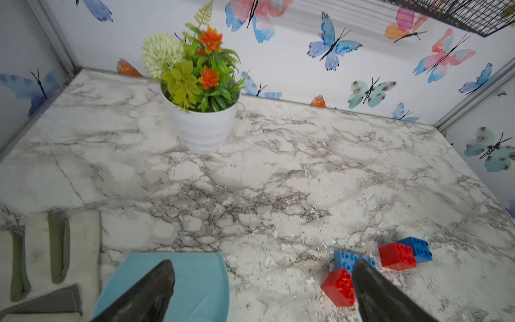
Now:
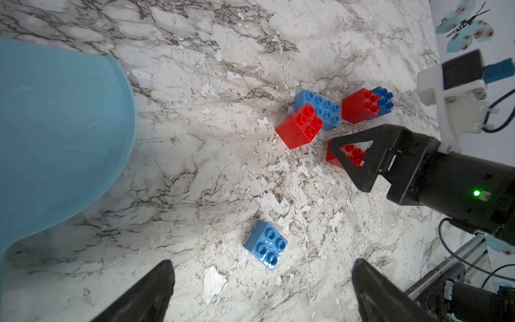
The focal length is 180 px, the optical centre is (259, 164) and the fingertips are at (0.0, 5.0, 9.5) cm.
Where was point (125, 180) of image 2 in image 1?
out of view
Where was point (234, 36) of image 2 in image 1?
[285, 217]
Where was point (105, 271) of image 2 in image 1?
out of view
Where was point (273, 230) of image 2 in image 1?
out of view
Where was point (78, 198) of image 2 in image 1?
out of view
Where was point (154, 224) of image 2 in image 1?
out of view
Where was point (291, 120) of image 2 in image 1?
[332, 284]
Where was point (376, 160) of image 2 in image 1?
out of view
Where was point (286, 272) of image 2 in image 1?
out of view
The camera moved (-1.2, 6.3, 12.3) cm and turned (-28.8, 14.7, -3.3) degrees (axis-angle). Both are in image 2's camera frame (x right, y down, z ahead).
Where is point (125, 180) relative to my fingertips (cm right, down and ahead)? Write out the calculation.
Same point in image 1: out of view, so can't triangulate
Depth by eye ≈ 15.3 cm
Right of the camera = (x - centre x) * depth / focal length = (125 - 259) * 15.3 / 180 = -11.4 cm
Down from the camera = (y - centre y) * depth / focal length = (180 - 164) * 15.3 / 180 = 1.4 cm
Offset = (right, down, depth) - fingertips = (-11.4, 1.4, 15.3) - (0.0, 5.0, 9.5) = (-11.4, -3.6, 5.8) cm
Between the fingers? no
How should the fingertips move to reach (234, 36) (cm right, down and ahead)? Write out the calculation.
Same point in image 1: (285, 217)
Lens distortion: small, but non-square pixels can throw off triangulation
Depth by eye ≈ 21.8 cm
Right of the camera ≈ -3.0 cm
Down from the camera ≈ -14.5 cm
Offset = (right, down, depth) - fingertips = (-3.0, -14.5, 21.8) - (0.0, 5.0, 9.5) = (-3.0, -19.5, 12.3) cm
Between the fingers? no
